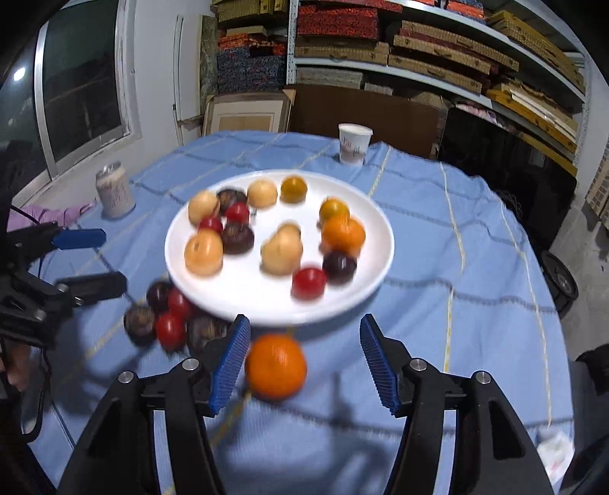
Does the camera see the orange located at [276, 366] from a shorter distance than the paper cup located at [354, 144]?
=> yes
What depth does the camera see the spot at pixel [453, 421] at?
=> approx. 12.6 cm
How far does the can located at [114, 190] lie from the point of view of this shot?
=> approx. 27.9 cm
Do you think the spot at pixel [422, 248] or the spot at pixel [132, 333] is closer to the camera?
=> the spot at pixel [132, 333]
